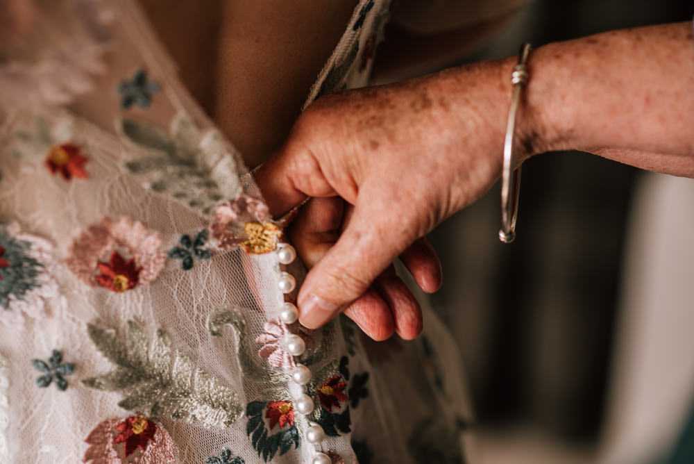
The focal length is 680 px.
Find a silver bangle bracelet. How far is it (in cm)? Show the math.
Location: (509, 153)
Edge pixels: (504, 242), (522, 44)
Size in pixels = √((522 - 504)² + (242 - 44)²) = 199 px
True size ≈ 6.7 cm
Depth = focal length · true size / size in pixels = 680 · 6.7 / 199 = 22.9 cm
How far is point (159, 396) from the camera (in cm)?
23.5
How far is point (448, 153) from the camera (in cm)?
22.5
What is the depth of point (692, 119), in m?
0.214
